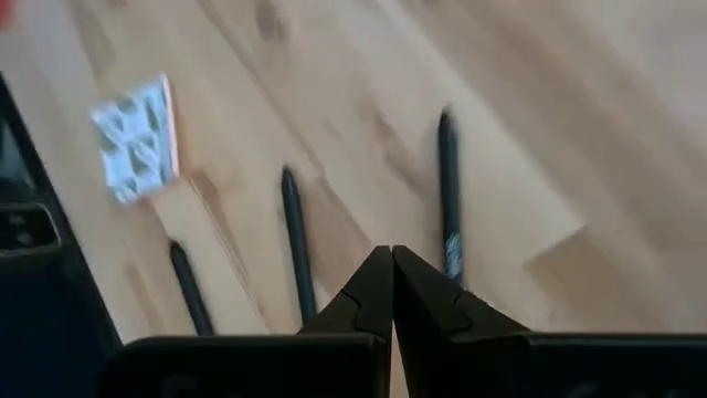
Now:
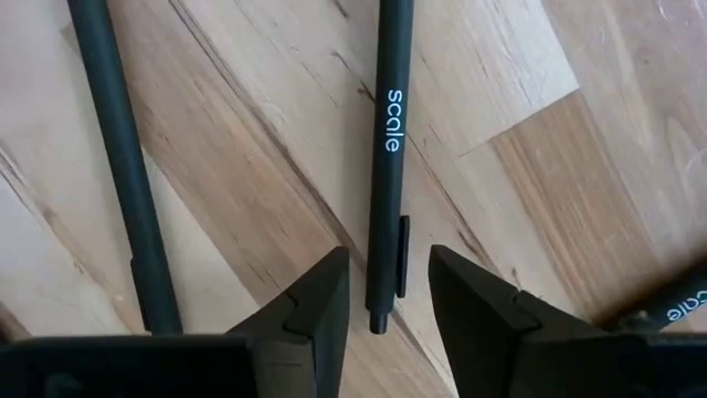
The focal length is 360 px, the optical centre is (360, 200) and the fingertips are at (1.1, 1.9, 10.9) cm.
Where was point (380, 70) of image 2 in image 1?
[444, 229]
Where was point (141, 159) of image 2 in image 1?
[309, 274]
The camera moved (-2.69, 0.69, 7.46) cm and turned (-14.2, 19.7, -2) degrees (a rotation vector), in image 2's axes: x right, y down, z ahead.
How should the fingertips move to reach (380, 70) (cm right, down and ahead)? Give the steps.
Same point in image 1: (444, 229)
Lens distortion: small
With the camera's turn undone = (444, 229) rotated by (14.2, -19.7, 2) degrees = (319, 139)
Disparity in y = 139 - 70 = 69 px
Pixels from centre = 139 - 200 = -61 px
Depth = (focal length * move down - pixels from centre * move ahead) / disparity = (360 * 0.69 - (-61) * 7.46) / 69 = (248.4 - (-455.06)) / 69 = 703.46 / 69 = 10.2 cm
Right of the camera = (x - centre x) * depth / focal length = (380 - 360) * 10.2 / 360 = 0.6 cm
Down from the camera = (y - centre y) * depth / focal length = (70 - 200) * 10.2 / 360 = -3.7 cm
Offset = (right, down, depth) - fingertips = (0.6, -3.7, 10.2) - (1.1, 1.9, 10.9) = (-0.5, -5.6, -0.7) cm
Would closing now pinch that exact spot? no
